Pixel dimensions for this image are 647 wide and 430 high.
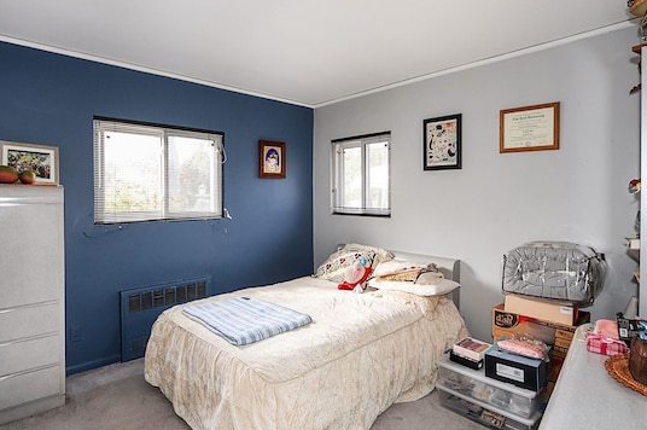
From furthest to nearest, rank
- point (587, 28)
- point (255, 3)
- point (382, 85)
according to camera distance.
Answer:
point (382, 85)
point (587, 28)
point (255, 3)

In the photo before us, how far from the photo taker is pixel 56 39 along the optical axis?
108 inches

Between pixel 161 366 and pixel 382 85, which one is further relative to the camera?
pixel 382 85

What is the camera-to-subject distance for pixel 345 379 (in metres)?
2.21

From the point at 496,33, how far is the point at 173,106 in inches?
112

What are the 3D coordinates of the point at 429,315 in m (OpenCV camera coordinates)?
(0.82, 0.79, 2.94)

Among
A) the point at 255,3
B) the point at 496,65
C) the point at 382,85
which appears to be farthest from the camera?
the point at 382,85

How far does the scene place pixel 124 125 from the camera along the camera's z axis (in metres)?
3.34

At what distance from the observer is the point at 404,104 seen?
12.5 feet

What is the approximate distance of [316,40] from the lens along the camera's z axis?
2.79m

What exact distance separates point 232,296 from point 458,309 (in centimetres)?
202

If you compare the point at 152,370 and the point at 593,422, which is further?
the point at 152,370

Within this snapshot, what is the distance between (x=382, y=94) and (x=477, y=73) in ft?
3.40

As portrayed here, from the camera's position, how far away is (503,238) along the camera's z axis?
3.16 meters

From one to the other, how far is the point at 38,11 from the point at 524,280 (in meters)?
3.70

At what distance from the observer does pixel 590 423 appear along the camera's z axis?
3.58ft

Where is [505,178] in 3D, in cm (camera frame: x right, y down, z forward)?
(152, -31, 315)

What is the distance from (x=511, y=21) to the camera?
2.51m

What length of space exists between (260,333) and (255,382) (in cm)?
38

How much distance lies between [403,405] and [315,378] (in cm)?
92

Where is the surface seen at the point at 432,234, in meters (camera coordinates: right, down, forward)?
(1.05, 0.19, 3.63)

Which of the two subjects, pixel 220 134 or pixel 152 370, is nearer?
pixel 152 370

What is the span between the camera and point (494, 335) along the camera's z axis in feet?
9.35
